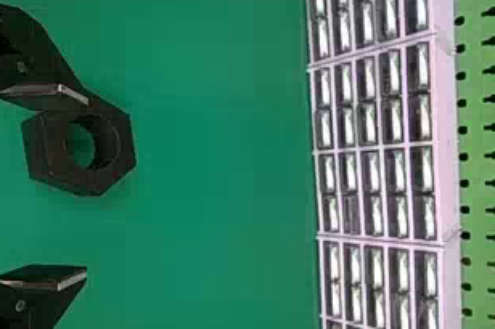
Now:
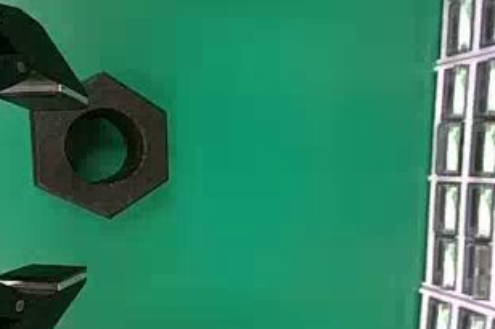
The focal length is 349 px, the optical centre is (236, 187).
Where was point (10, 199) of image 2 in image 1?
[9, 192]
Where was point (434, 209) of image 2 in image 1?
[319, 175]
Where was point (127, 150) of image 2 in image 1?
[96, 149]
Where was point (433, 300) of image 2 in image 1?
[326, 243]
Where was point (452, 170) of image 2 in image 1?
[327, 145]
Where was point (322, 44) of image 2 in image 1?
[225, 56]
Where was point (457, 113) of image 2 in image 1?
[325, 102]
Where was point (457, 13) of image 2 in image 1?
[317, 30]
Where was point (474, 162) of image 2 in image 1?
[341, 137]
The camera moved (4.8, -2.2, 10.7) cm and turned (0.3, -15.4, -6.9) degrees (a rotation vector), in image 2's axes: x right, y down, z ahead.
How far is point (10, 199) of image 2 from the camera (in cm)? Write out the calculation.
Same point in image 1: (9, 192)
Lens distortion: small
Corrected for the turn = (9, 192) rotated by (-0.3, 15.4, 6.9) degrees = (126, 174)
Disparity in x = 126 − 10 = 116 px
Pixels from centre = 126 − 236 = -110 px
Depth = (focal length × move right − pixels from centre × move ahead) / disparity = (349 × 4.8 − (-110) × 10.7) / 116 = (1675.2 − (-1177)) / 116 = 2852.2 / 116 = 24.6 cm
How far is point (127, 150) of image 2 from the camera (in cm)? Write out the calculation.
Same point in image 1: (96, 149)
Lens distortion: small
Corrected for the turn = (96, 149) rotated by (-0.3, 15.4, 6.9) degrees = (201, 143)
Disparity in x = 201 − 127 = 74 px
Pixels from centre = 201 − 236 = -35 px
Depth = (focal length × move right − pixels from centre × move ahead) / disparity = (349 × 4.8 − (-35) × 10.7) / 74 = (1675.2 − (-374.5)) / 74 = 2049.7 / 74 = 27.7 cm
